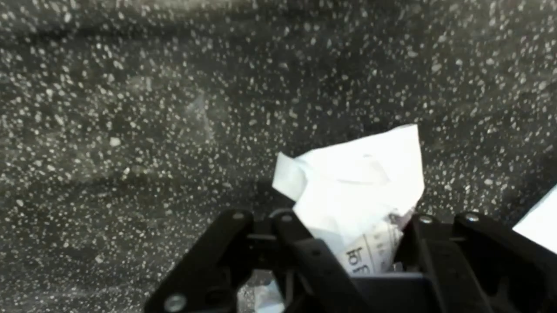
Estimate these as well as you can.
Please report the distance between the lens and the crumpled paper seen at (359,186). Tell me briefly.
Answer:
Somewhere near 139 millimetres.
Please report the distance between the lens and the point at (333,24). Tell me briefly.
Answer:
Somewhere near 127 millimetres.
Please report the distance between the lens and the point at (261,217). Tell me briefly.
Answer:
Somewhere near 171 millimetres.
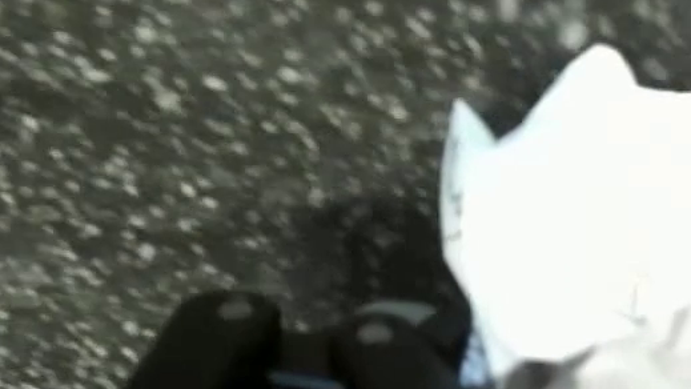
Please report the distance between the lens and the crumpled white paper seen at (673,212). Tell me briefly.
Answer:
Somewhere near 134 millimetres.
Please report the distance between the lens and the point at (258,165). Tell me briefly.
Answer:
Somewhere near 159 millimetres.
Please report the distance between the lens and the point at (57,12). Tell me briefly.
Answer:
Somewhere near 152 millimetres.
